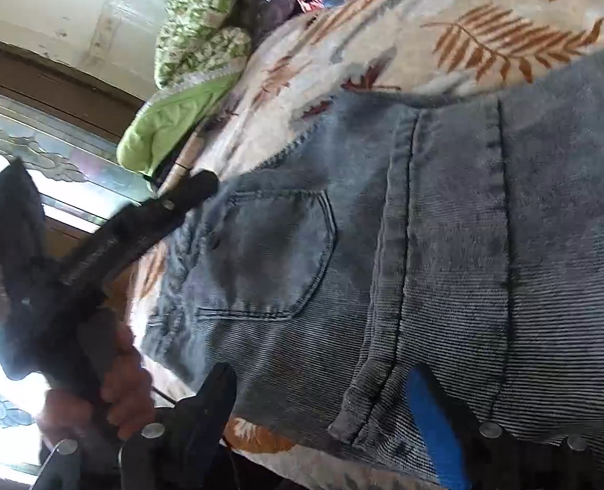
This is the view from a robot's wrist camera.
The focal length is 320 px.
point (407, 70) distance to camera (millimeters): 248
jeans position in the image: (571, 227)
direct distance point (260, 217)–point (448, 372) (millimeters): 186
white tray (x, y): not visible
